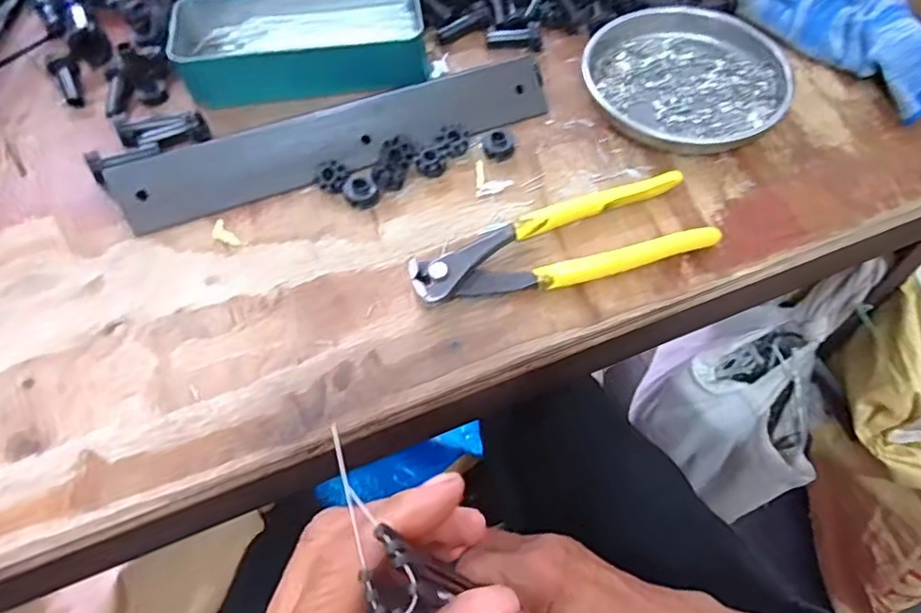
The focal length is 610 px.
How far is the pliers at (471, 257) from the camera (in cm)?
32.9
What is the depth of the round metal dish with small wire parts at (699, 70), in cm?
39.4
